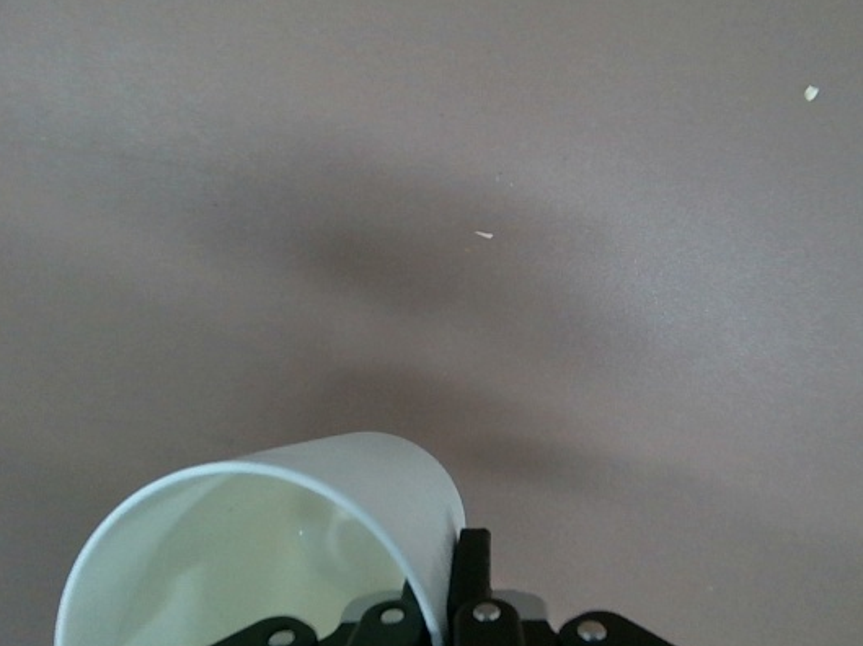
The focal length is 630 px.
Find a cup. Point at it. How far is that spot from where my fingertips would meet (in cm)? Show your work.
Where the fingertips would meet: at (453, 563), depth ≈ 16.4 cm
Cup: at (292, 530), depth ≈ 20.9 cm
Forward = object depth - fingertip depth = 20.9 - 16.4 = 4.5 cm
Right of the fingertips ≈ -5.6 cm
Down from the fingertips ≈ 0.6 cm
Distance = √(forward² + right² + down²) = √(4.5² + (-5.6)² + 0.6²) = 7.2 cm
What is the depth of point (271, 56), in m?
0.233
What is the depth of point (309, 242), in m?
0.240
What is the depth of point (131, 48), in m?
0.236
